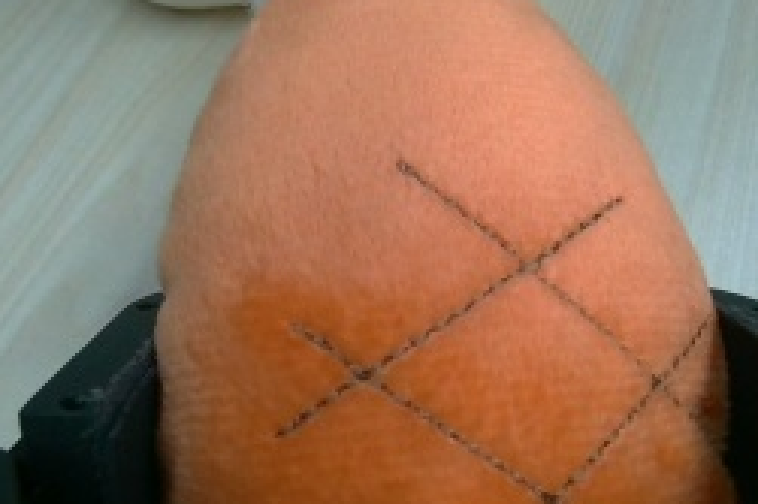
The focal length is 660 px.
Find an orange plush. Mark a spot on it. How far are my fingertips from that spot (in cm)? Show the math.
Where the fingertips would meet: pixel (446, 321), depth ≈ 11.2 cm
Orange plush: pixel (442, 357), depth ≈ 6.6 cm
Ahead = object depth - fingertip depth = 6.6 - 11.2 = -4.6 cm
Right of the fingertips ≈ -0.5 cm
Down from the fingertips ≈ 0.1 cm
Total distance = √(ahead² + right² + down²) = √((-4.6)² + (-0.5)² + 0.1²) = 4.6 cm
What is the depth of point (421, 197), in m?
0.068
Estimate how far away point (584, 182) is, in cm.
7.3
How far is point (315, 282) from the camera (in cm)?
6.7
